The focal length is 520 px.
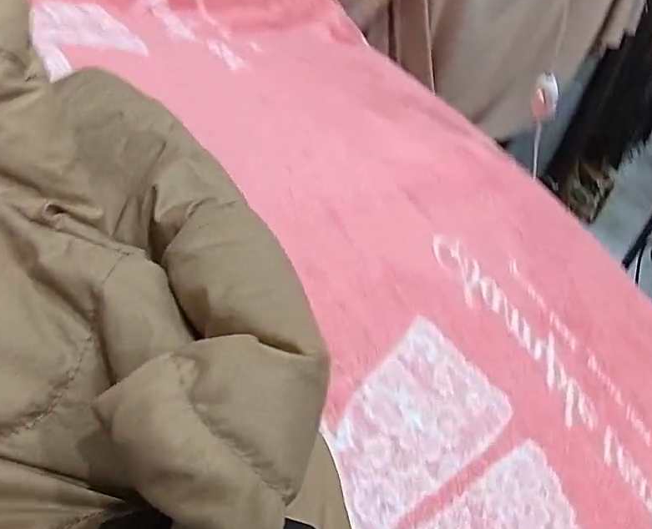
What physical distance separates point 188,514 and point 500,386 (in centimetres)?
28.8

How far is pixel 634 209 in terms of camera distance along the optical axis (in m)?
3.343

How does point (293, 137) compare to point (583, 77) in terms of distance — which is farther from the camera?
point (583, 77)

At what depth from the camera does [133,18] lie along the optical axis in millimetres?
608

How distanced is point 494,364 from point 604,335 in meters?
0.180

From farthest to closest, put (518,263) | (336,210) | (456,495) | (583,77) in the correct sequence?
(583,77)
(518,263)
(336,210)
(456,495)

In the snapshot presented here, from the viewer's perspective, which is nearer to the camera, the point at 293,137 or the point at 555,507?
the point at 555,507

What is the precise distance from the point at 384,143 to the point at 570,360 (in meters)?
0.281

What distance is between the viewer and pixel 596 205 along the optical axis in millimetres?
2836

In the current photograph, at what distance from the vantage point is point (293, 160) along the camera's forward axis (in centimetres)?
43.0

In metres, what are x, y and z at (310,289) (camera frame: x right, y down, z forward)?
(-0.009, 0.015, 0.316)

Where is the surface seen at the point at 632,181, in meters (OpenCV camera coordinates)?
(2.599, -0.773, 3.712)

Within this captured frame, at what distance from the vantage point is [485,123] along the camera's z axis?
1094mm

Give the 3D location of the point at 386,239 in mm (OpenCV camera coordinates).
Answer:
(47, -19, 391)

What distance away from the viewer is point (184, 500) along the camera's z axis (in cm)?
7.3

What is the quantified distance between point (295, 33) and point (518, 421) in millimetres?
625

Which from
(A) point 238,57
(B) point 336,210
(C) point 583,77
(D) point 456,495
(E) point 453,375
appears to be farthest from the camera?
(C) point 583,77

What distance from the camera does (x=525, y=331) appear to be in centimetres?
37.8

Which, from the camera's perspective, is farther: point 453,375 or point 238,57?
point 238,57

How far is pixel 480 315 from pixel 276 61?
40.6 centimetres

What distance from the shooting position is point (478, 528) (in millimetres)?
237

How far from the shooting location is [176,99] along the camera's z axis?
44.8 centimetres

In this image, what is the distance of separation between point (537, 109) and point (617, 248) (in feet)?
8.693
